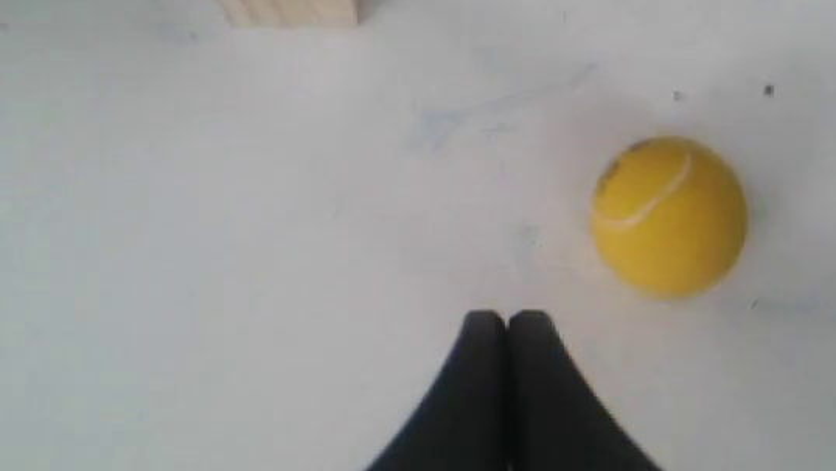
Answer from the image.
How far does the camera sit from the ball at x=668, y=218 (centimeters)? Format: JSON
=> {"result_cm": 27.4}
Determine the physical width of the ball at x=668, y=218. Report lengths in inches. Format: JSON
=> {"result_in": 2.3}
